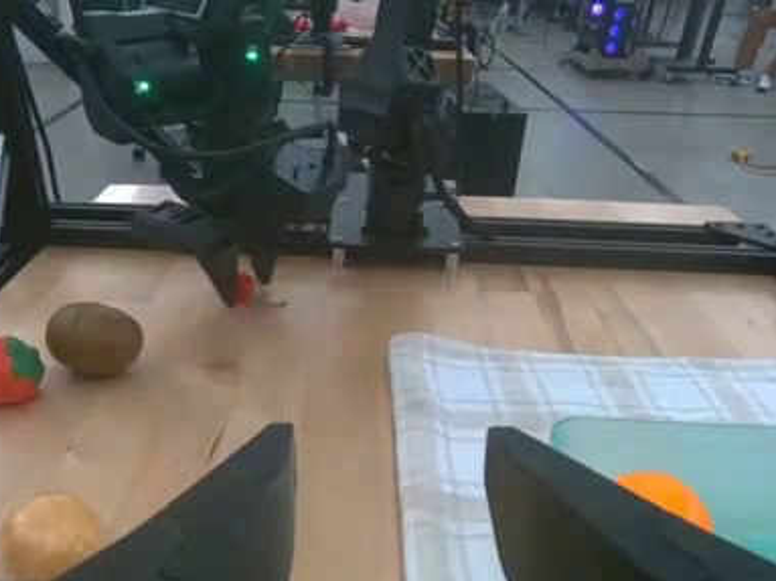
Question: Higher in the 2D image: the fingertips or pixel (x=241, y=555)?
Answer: The fingertips.

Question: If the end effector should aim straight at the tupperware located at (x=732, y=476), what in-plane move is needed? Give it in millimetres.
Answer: 193 mm to the right, 114 mm down.

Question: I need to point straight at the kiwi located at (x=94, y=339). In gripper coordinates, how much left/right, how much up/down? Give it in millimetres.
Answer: 165 mm to the left, 86 mm down.

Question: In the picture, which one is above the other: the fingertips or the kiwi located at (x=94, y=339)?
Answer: The kiwi located at (x=94, y=339).

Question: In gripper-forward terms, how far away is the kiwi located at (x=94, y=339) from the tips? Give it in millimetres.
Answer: ~319 mm.

